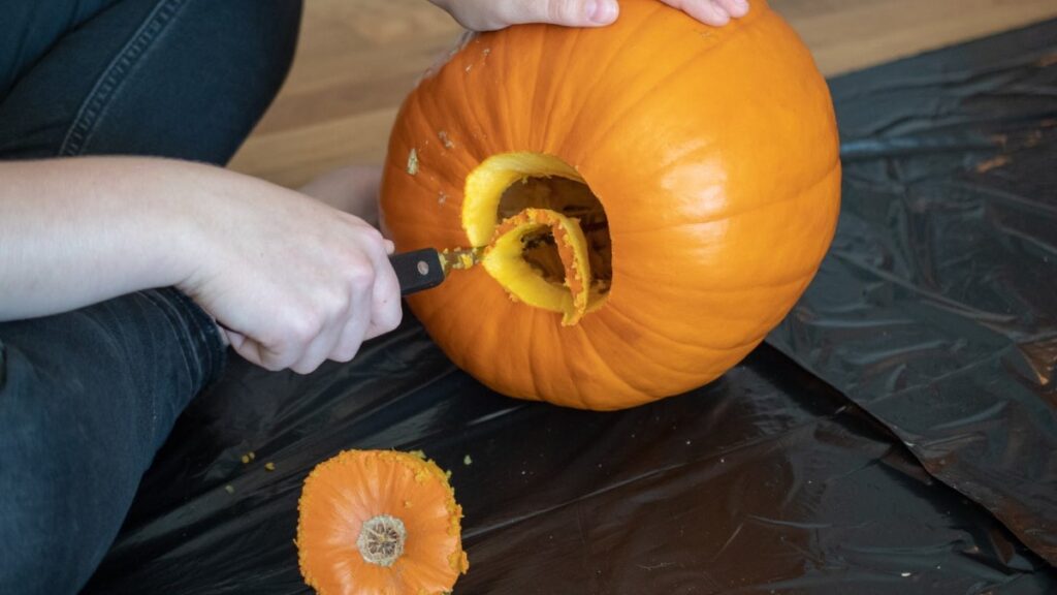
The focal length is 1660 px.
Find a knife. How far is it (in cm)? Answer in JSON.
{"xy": [430, 267], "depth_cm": 92.1}
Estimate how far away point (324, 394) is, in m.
1.07
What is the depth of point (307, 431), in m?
1.05
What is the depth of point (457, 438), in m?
1.03
